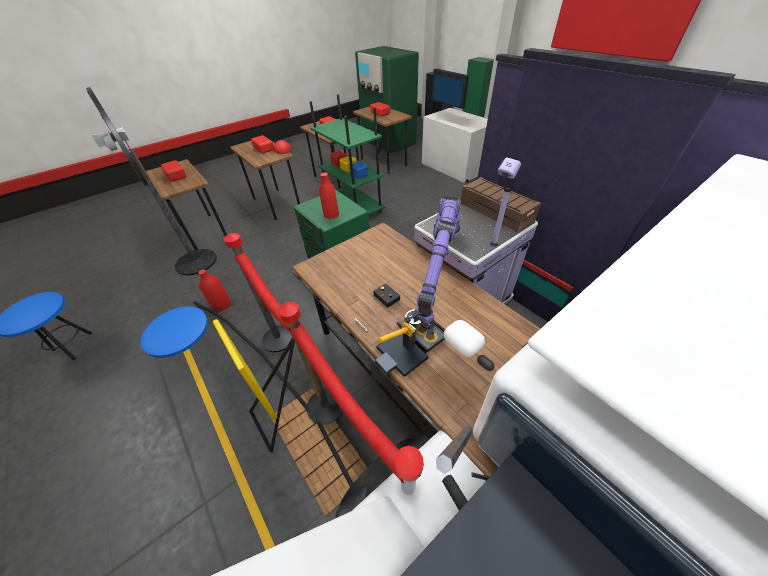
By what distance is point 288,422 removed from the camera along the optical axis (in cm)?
231.1

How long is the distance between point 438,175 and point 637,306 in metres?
4.212

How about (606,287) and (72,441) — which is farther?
(72,441)

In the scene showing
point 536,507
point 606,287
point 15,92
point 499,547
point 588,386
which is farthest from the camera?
point 15,92

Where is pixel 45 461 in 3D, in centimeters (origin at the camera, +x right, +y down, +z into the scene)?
(-230.8, 118.3, 219.7)

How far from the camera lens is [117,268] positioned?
362.9 centimetres

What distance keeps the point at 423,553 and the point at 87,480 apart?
7.865ft

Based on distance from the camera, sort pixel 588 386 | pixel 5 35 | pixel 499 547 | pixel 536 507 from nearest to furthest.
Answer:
pixel 588 386 < pixel 499 547 < pixel 536 507 < pixel 5 35

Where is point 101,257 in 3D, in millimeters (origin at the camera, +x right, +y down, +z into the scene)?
(-3318, -358, 3785)

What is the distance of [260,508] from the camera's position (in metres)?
1.953

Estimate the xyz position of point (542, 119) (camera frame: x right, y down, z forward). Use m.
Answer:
(1.024, -1.089, 2.082)

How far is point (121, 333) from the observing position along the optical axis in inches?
116.61

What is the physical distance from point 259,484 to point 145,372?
143.8 centimetres

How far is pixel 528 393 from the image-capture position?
104.3 cm

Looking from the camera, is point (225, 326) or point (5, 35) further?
point (5, 35)

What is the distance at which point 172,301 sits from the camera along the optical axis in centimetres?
322.6

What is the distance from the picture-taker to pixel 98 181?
483.2 centimetres

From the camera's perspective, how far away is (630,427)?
3.124ft

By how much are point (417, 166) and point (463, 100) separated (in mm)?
1257

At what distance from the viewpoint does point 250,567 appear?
0.737 meters

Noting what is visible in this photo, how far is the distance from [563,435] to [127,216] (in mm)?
5505

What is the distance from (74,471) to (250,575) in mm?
2335

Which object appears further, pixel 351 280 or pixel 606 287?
pixel 351 280
